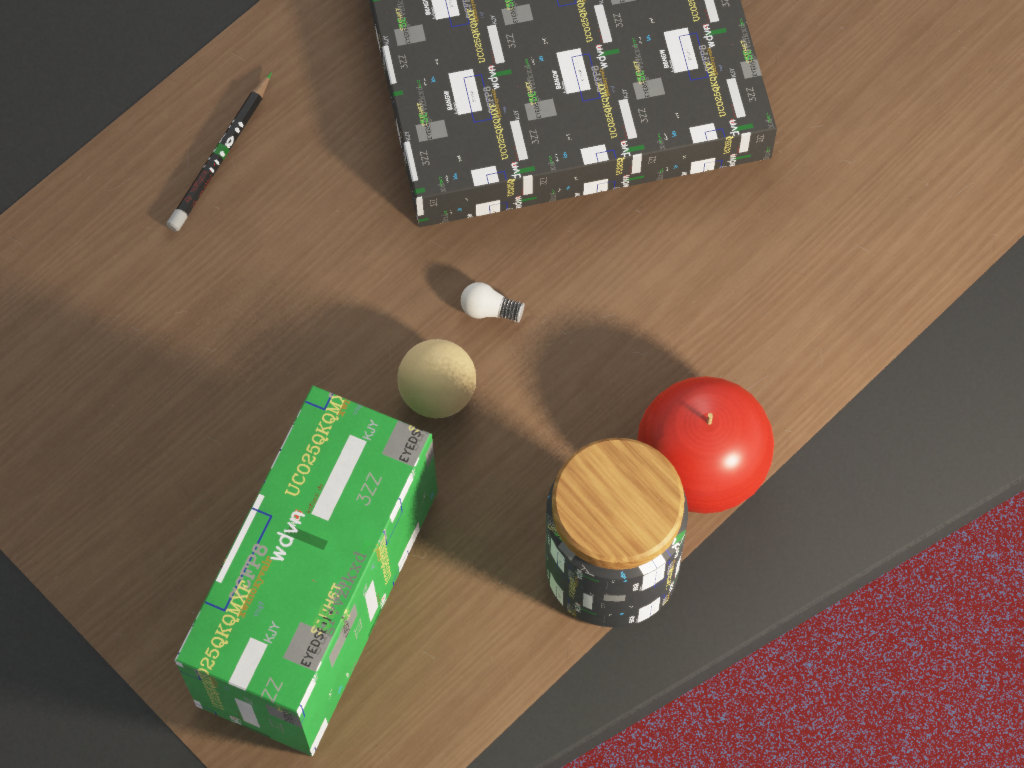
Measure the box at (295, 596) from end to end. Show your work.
Physical size: about 17.8 cm
Edge pixels: (236, 723), (382, 414)
Size in pixels = sqrt((382 - 236)^2 + (723 - 414)^2) = 342 px
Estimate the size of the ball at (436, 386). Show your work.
Physical size: about 4.2 cm
Edge pixels: (436, 339), (436, 417)
Size in pixels = 417 - 339 = 78 px
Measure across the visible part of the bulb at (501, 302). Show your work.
Physical size: about 3.5 cm
Edge pixels: (461, 298), (523, 305)
Size in pixels = sqrt((523 - 461)^2 + (305 - 298)^2) = 62 px
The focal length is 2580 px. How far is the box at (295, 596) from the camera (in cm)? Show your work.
Distance = focal length * physical size / size in pixels = 2580 * 17.8 / 342 = 134.3 cm
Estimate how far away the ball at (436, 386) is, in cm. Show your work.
Distance = focal length * physical size / size in pixels = 2580 * 4.2 / 78 = 138.9 cm
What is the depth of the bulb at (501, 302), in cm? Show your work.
Distance = focal length * physical size / size in pixels = 2580 * 3.5 / 62 = 145.6 cm
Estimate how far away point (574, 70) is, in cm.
145.2
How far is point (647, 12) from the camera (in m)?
1.465
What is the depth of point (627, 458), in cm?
128.8
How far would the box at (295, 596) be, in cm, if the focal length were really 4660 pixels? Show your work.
Distance = focal length * physical size / size in pixels = 4660 * 17.8 / 342 = 242.5 cm
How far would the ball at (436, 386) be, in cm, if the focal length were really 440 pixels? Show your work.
Distance = focal length * physical size / size in pixels = 440 * 4.2 / 78 = 23.7 cm
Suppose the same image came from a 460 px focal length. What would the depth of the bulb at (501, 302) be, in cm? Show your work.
Distance = focal length * physical size / size in pixels = 460 * 3.5 / 62 = 26.0 cm
